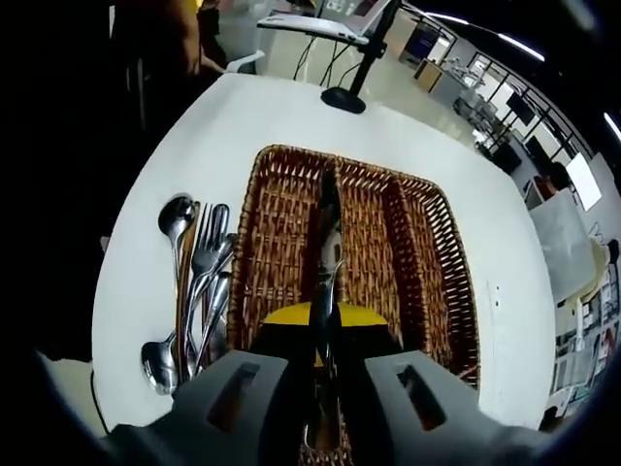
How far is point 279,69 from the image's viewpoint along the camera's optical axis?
2.320 metres

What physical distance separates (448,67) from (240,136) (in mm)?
5712

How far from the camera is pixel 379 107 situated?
0.468 metres

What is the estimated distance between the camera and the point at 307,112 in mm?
353

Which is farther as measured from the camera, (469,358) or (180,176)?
(180,176)

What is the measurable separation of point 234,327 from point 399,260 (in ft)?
0.592

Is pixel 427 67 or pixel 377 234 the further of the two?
pixel 427 67

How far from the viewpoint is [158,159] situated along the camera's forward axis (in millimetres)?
214

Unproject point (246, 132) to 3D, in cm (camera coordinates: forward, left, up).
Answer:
(28.2, 11.6, 12.9)

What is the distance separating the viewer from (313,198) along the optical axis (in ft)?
0.805

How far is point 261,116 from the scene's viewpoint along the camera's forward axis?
0.312 meters

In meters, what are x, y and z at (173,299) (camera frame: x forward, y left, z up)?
(0.145, 0.141, -0.079)

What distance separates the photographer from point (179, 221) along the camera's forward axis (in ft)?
0.594

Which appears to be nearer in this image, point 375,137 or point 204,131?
point 204,131

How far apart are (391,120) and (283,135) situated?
28.7 centimetres

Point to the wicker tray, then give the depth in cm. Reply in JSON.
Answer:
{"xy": [427, 254], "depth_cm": 24.7}

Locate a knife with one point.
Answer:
[327,254]

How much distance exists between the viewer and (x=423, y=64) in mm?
3538

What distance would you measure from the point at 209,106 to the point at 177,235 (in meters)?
0.263
